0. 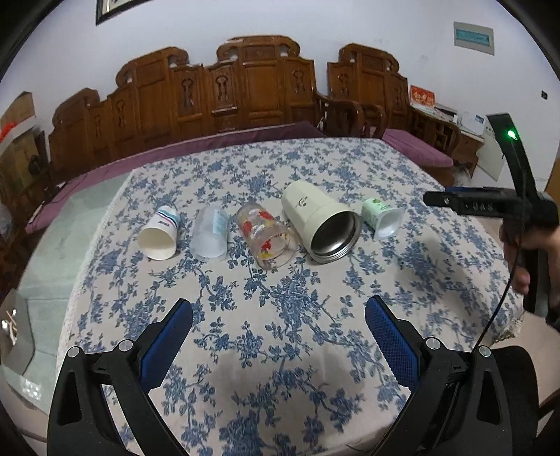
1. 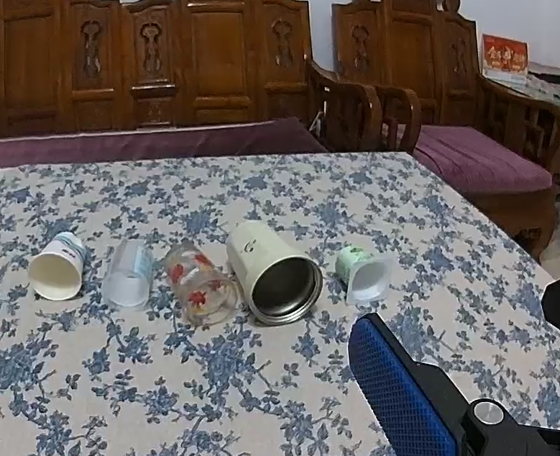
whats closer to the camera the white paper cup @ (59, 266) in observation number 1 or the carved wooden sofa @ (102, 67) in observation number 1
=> Looks like the white paper cup.
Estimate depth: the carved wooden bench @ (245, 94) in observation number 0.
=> Depth: 110.5 centimetres.
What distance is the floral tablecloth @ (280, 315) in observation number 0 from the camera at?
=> Roughly 26.6 centimetres.
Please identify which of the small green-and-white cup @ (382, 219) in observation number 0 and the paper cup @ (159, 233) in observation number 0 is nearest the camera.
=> Pretty sure it's the paper cup.
